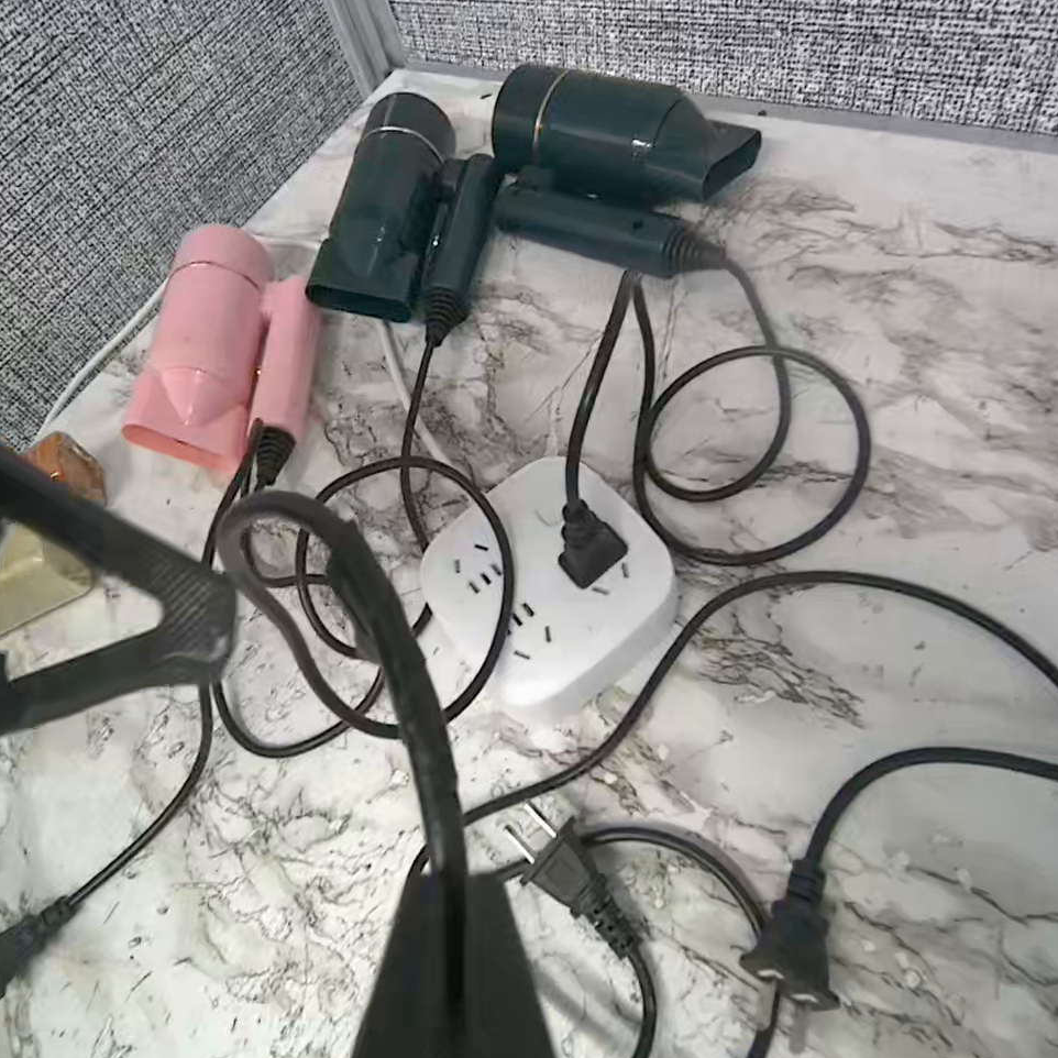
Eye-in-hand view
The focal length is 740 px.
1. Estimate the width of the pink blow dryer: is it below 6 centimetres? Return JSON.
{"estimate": false}
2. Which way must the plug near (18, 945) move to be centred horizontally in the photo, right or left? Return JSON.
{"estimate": "right"}
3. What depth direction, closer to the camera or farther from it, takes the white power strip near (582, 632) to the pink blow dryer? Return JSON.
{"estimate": "farther"}
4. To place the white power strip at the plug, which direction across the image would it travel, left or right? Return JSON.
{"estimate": "left"}
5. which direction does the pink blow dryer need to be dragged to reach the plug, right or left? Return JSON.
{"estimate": "left"}
